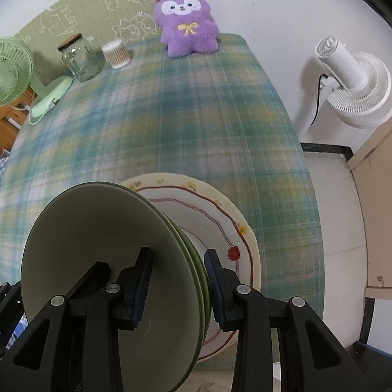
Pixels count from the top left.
The distance from the camera to the point at (60, 211) is 95 millimetres.
From the viewpoint of this photo, the point at (41, 288) is 85 millimetres away.
Of the point at (43, 93) and the point at (292, 145), the shallower in depth is the point at (292, 145).
The distance from the camera to the point at (318, 252) comes out to 186 millimetres.
